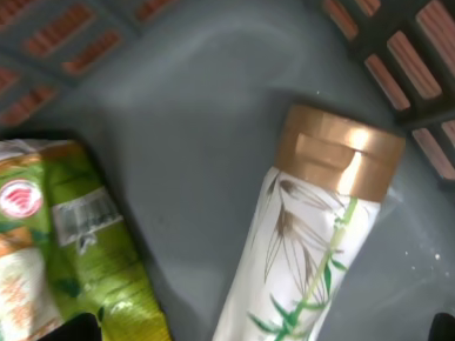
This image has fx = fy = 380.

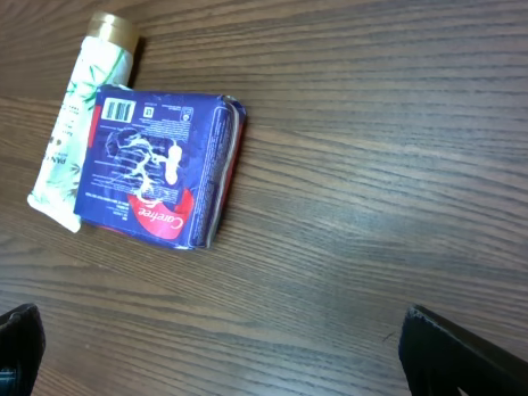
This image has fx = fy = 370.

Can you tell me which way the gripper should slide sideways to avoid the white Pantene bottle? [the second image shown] Right
